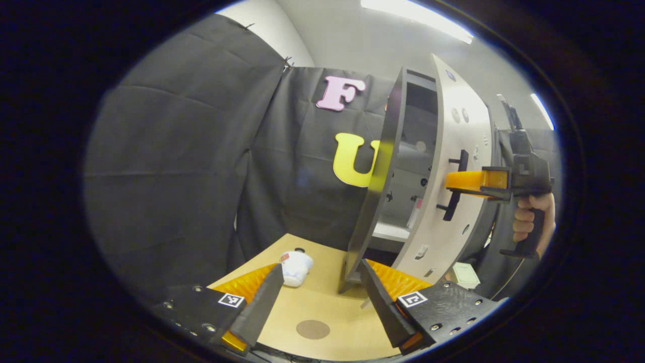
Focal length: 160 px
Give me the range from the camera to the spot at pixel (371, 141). 90.9 cm
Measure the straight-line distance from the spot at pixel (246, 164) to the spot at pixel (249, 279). 98.5 cm
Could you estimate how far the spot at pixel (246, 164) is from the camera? 95.8 cm
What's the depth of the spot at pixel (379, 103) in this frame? 91.3 cm
